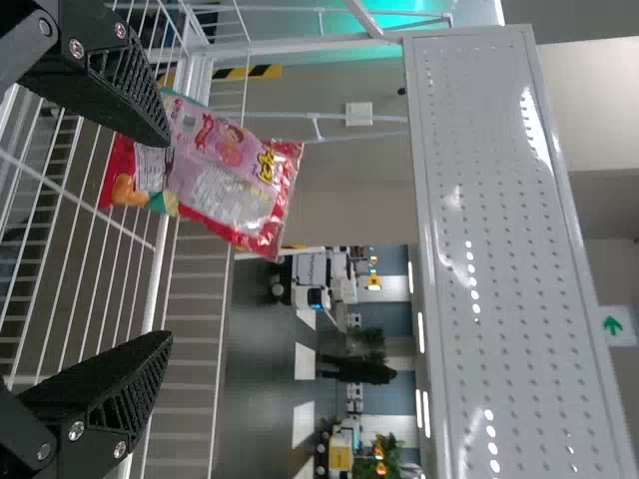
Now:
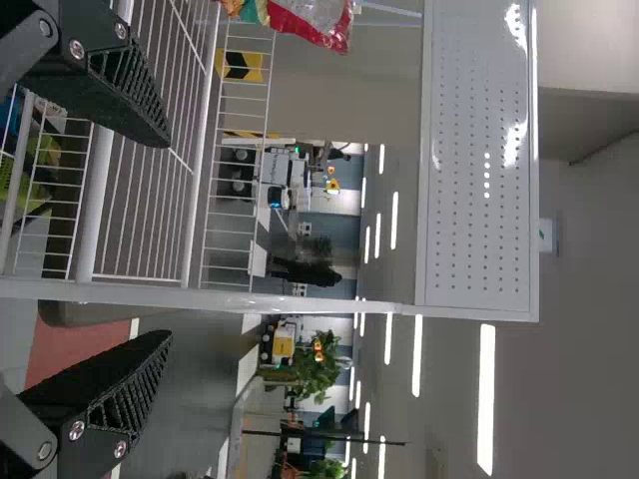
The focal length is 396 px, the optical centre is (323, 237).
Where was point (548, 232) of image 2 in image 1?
[625, 321]
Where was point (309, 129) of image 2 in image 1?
[333, 239]
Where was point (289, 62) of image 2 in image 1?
[303, 179]
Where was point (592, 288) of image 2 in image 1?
out of view
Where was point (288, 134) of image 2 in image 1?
[315, 243]
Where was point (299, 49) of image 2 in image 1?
[312, 165]
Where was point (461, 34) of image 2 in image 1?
[461, 165]
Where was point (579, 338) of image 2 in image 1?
out of view
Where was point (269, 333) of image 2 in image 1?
[323, 442]
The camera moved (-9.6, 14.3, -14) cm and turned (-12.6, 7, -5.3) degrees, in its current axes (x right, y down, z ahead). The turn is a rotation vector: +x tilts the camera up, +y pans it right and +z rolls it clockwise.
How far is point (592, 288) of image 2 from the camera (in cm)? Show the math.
Same point in image 1: out of view, so can't triangulate
Estimated depth ≈ 224.4 cm
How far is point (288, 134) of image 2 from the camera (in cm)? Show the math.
Same point in image 1: (315, 243)
Lens distortion: small
Without the rotation = (315, 243) rotated by (12.6, -7, 5.3) degrees = (269, 151)
Disparity in x = 269 - 288 = -19 px
Pixels from centre = 269 - 323 = -54 px
Depth = (focal length * move right - pixels from centre * move ahead) / disparity = (396 * (-9.6) - (-54) * (-14)) / (-19) = (-3801.6 - 756) / (-19) = -4557.6 / (-19) = 239.9 cm
